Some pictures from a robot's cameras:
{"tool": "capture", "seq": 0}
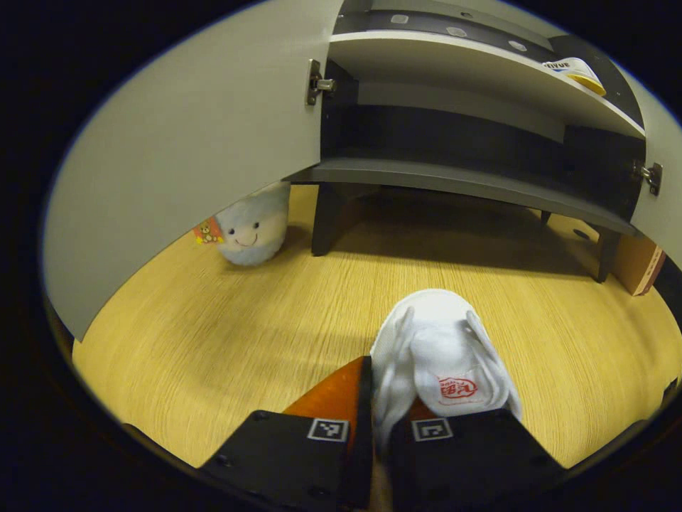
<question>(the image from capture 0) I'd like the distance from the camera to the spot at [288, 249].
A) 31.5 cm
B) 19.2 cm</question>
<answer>A</answer>
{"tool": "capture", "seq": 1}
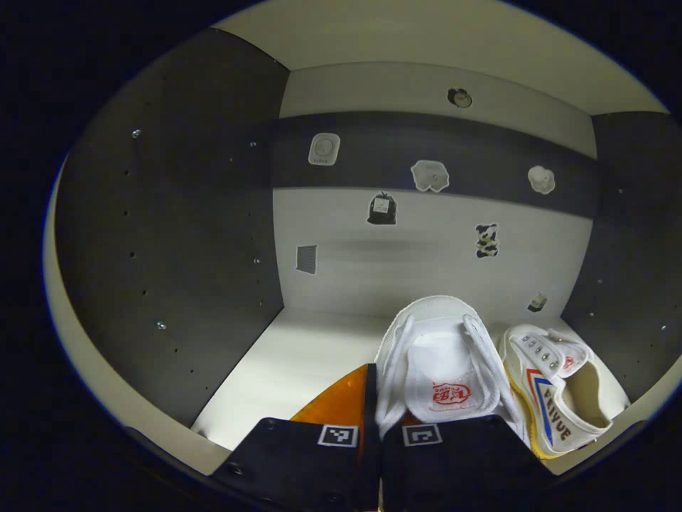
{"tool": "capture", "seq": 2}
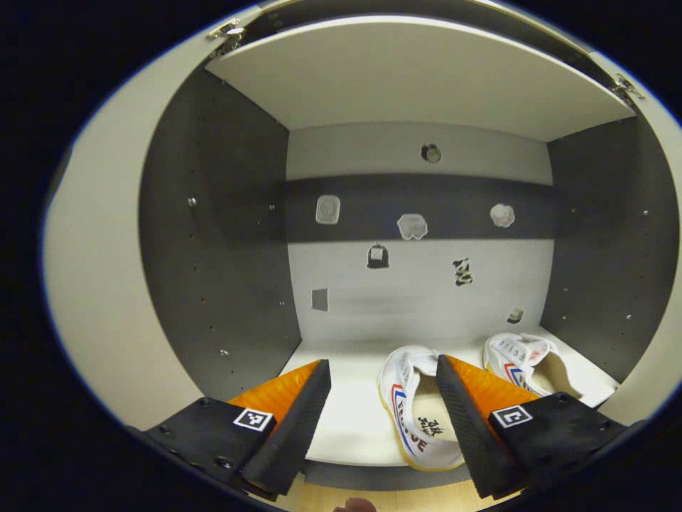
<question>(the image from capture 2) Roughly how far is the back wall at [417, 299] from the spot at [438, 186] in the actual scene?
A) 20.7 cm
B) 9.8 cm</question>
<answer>A</answer>
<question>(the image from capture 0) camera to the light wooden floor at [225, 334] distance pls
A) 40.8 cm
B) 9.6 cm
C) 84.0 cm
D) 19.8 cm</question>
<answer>D</answer>
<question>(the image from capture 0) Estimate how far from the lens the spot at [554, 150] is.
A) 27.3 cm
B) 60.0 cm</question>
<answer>A</answer>
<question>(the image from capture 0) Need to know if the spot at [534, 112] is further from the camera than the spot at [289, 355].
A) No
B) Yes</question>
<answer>B</answer>
